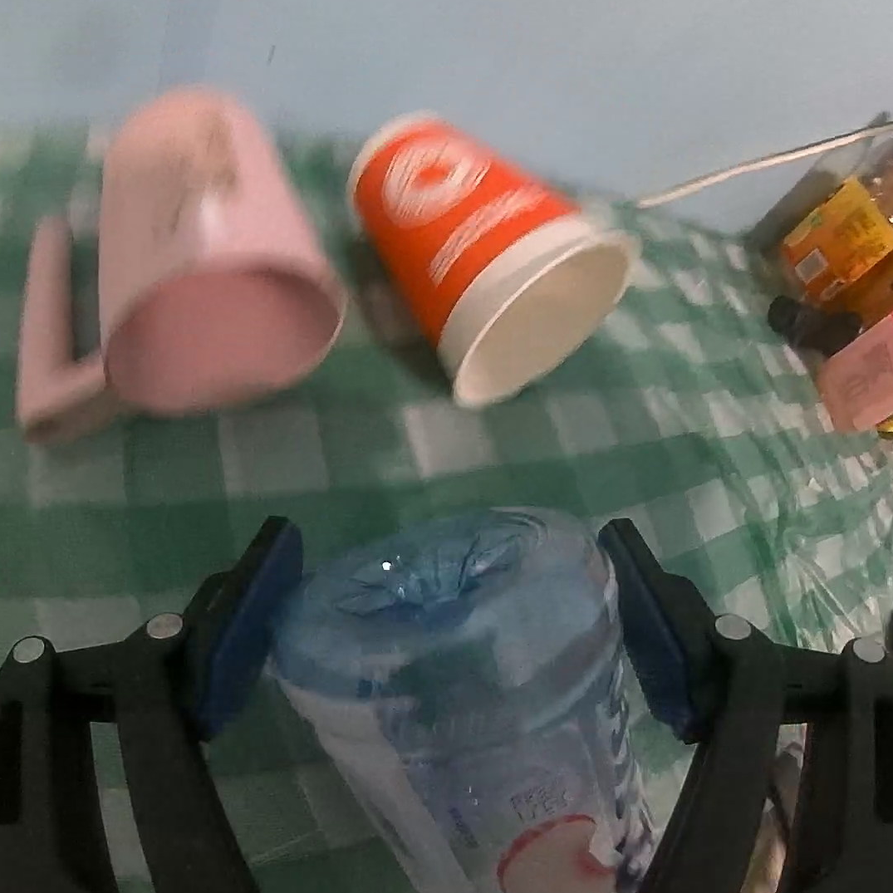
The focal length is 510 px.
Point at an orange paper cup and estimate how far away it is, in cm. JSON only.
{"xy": [507, 277], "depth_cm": 15.2}
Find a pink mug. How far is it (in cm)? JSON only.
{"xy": [221, 295], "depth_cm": 15.1}
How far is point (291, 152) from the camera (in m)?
0.24
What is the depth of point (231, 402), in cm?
16.2
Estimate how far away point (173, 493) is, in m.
0.14
